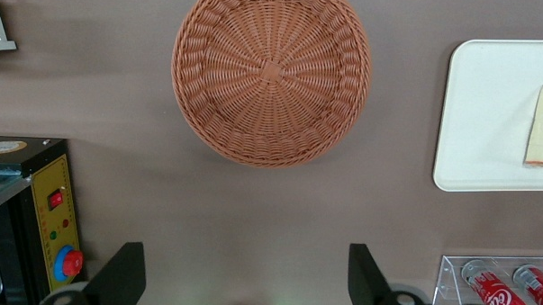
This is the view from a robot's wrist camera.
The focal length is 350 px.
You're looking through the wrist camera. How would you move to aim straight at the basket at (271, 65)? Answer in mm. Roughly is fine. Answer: 8 millimeters to the right and 99 millimeters up should do it.
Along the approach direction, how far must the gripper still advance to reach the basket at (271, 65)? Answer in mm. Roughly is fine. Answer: Something like 407 millimeters.
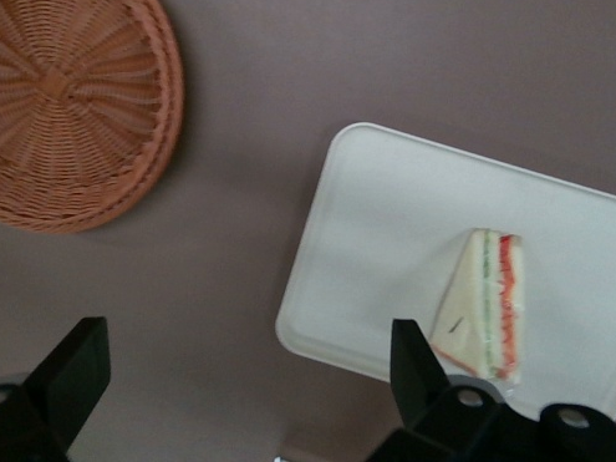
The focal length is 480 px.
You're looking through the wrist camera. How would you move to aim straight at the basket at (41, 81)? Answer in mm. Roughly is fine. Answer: 243 millimeters to the left and 86 millimeters up should do it.
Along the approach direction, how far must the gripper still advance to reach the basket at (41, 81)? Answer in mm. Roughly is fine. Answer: Something like 355 millimeters.
